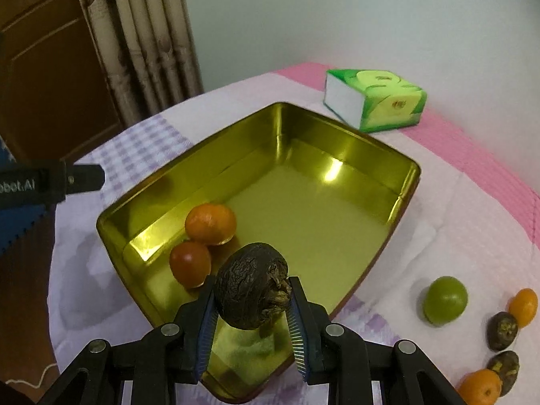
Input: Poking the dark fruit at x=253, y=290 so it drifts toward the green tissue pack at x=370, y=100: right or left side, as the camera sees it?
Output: left
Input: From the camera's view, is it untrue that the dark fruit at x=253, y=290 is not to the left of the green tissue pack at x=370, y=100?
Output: yes
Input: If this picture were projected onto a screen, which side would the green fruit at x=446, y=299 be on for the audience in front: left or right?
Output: right
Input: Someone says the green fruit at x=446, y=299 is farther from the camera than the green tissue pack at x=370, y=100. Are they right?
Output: no
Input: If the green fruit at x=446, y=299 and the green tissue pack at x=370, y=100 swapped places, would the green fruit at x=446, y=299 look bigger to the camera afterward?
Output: no
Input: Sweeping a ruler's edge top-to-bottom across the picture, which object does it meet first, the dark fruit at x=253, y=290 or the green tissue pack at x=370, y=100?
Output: the green tissue pack
